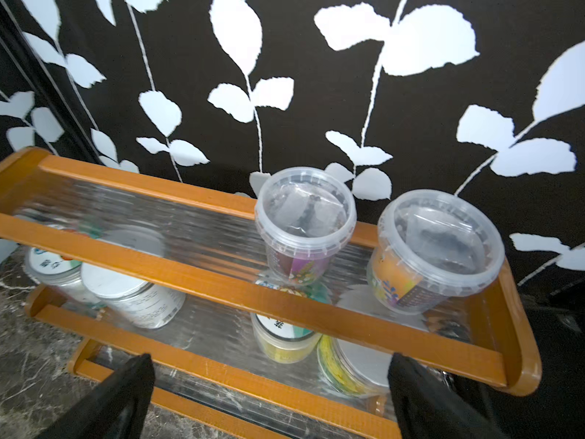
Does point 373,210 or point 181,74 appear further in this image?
point 373,210

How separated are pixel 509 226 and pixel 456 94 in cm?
27.3

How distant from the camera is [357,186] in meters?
0.520

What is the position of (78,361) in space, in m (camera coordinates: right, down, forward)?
(-0.352, 0.218, 0.363)

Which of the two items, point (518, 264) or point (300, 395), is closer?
point (300, 395)

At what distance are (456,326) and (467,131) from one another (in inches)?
12.08

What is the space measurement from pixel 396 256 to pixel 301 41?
33.4cm

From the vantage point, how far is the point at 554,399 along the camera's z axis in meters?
0.384

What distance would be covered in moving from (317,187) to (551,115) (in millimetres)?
372

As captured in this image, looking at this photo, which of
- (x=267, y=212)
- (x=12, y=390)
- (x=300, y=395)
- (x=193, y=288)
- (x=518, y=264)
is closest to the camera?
(x=267, y=212)

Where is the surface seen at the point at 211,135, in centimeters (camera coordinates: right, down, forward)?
(-18.0, -17.0, 52.4)

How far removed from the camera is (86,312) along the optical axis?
0.986ft

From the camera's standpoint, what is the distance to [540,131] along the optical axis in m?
0.372

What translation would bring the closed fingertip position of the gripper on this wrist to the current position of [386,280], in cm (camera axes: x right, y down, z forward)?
(7.5, -1.2, 8.8)

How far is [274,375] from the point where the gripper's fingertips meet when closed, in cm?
22.3

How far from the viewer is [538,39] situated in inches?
12.11

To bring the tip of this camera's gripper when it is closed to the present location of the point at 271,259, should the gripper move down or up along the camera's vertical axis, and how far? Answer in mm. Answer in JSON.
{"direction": "up", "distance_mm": 23}

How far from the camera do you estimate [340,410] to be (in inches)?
10.50

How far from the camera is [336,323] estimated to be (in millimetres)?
185

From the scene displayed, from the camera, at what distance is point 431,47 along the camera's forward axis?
1.094ft

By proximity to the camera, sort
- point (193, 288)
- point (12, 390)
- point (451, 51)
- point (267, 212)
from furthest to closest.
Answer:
1. point (12, 390)
2. point (451, 51)
3. point (193, 288)
4. point (267, 212)

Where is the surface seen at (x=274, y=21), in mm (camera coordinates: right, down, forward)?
(-28, -260, 351)

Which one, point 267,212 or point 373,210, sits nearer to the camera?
point 267,212

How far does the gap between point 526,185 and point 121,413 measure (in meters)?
0.563

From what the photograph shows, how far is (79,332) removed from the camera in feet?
0.918

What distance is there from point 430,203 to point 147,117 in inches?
23.30

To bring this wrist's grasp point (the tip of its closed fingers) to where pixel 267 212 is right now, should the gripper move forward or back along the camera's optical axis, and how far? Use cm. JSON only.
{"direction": "forward", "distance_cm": 6.8}
